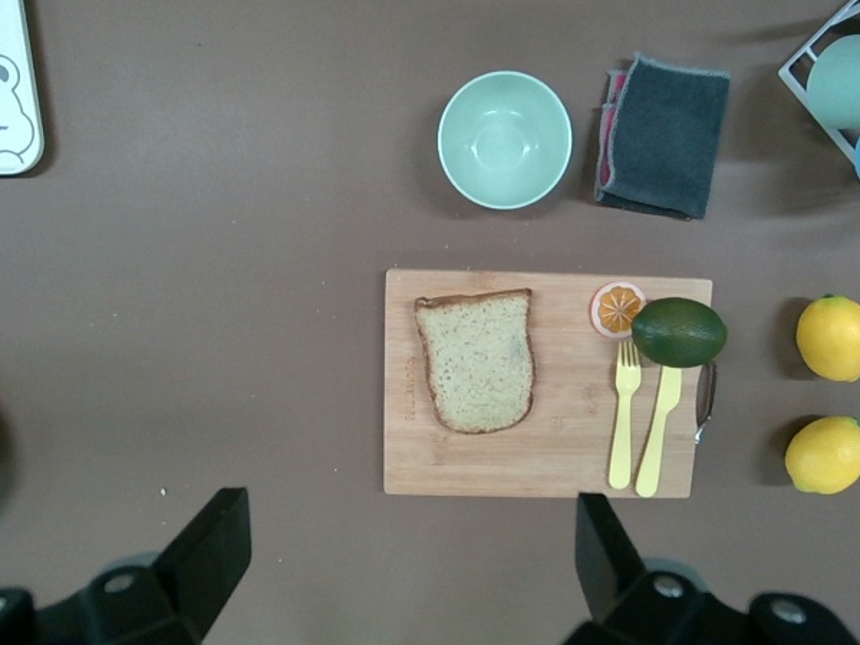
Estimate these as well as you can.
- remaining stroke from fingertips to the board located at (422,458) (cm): 40
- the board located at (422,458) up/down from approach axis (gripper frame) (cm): down 15
